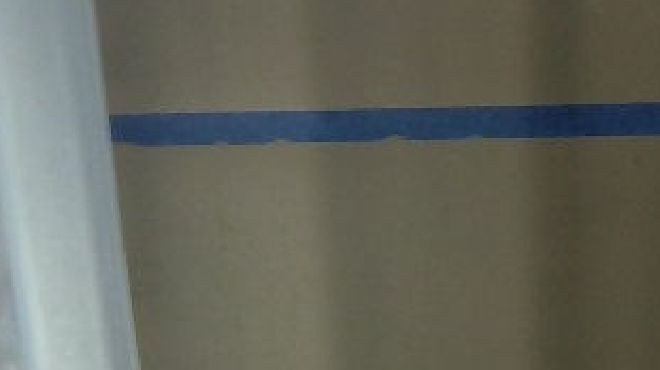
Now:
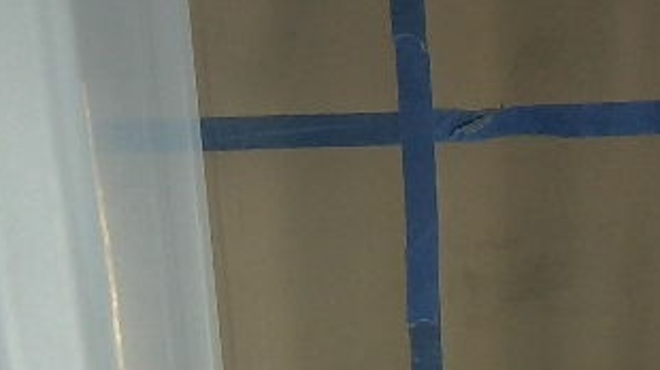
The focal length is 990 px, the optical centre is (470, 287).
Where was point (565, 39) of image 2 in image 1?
[136, 54]
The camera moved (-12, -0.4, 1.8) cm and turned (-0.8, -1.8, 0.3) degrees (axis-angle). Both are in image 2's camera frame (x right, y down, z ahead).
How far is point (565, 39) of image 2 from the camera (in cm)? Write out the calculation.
Same point in image 1: (136, 54)
Lens distortion: small
Corrected for the turn = (136, 54) rotated by (0.8, 1.8, -0.3) degrees = (168, 43)
Shift in x = 168 - 565 = -397 px
Pixels from centre = 168 - 470 = -302 px
Depth = (focal length * move right - pixels from centre * move ahead) / shift = (990 * (-12) - (-302) * 1.8) / (-397) = (-11880 - (-543.6)) / (-397) = -11336.4 / (-397) = 28.6 cm
